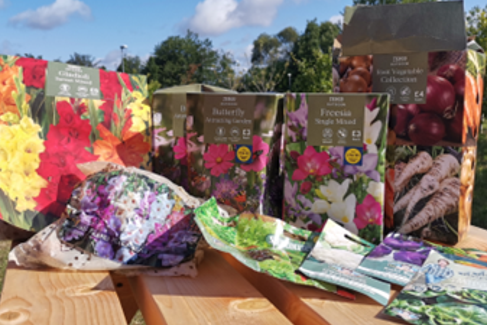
**Question:** How wide should I open the fingers to get around the bag with pink flower print near (335,161)?
(1) 20.2 centimeters (2) 11.6 centimeters
**Answer:** 2

**Question:** Tell me how long the vegetable seed packet near (260,243) is, end to end.
(1) 9.8 centimeters (2) 18.7 centimeters (3) 35.5 centimeters
**Answer:** 2

**Question:** Which is farther from the spot the photo was taken from, the bag with yellow and red flower print near (55,133) or the vegetable seed packet near (260,243)?
(1) the vegetable seed packet (2) the bag with yellow and red flower print
**Answer:** 2

